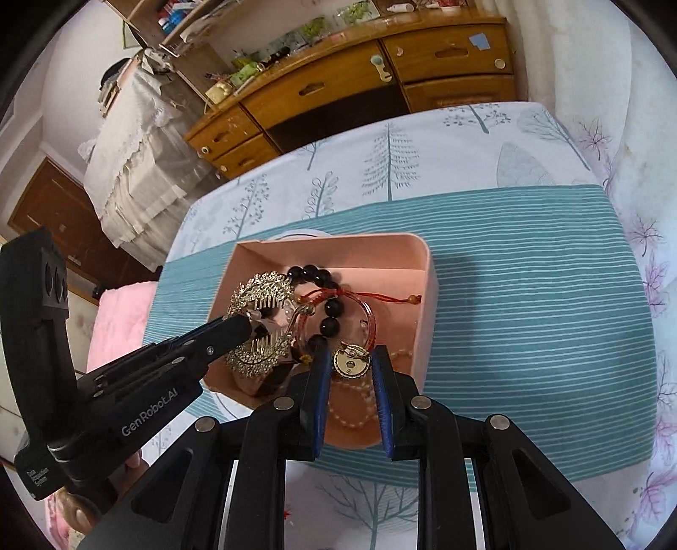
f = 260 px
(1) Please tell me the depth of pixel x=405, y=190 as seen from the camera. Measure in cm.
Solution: ~23.1 cm.
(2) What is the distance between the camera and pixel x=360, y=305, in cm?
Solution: ~19.8 cm.
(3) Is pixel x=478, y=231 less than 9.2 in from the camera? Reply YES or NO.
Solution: YES.
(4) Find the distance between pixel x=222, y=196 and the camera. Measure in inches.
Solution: ~16.3 in.
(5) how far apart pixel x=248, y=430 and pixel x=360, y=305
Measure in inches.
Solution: ~5.6 in.
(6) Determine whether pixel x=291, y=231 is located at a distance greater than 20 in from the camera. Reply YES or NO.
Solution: NO.
